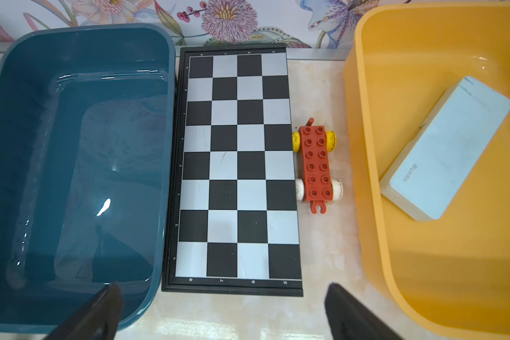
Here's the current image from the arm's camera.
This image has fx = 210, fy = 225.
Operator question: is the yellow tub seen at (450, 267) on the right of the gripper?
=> Yes.
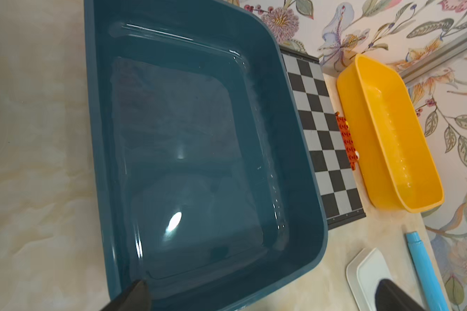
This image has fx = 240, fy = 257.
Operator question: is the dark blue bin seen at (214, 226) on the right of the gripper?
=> No.
